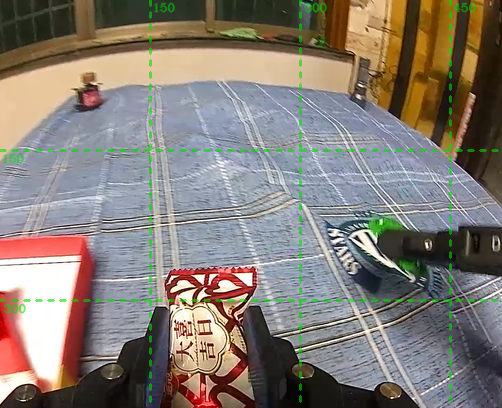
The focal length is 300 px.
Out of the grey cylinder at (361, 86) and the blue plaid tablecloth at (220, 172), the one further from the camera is the grey cylinder.
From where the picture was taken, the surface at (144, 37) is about 1207 mm away.
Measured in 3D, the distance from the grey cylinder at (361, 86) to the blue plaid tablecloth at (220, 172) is 558 mm.
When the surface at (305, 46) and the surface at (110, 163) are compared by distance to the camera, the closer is the surface at (110, 163).
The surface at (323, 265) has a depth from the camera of 267 mm.
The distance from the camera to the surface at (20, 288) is 182 mm.
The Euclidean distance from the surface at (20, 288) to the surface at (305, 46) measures 1573 mm.
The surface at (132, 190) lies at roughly 334 mm from the camera.
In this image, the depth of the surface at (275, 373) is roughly 74 mm.
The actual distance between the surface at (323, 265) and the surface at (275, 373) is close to 202 mm.
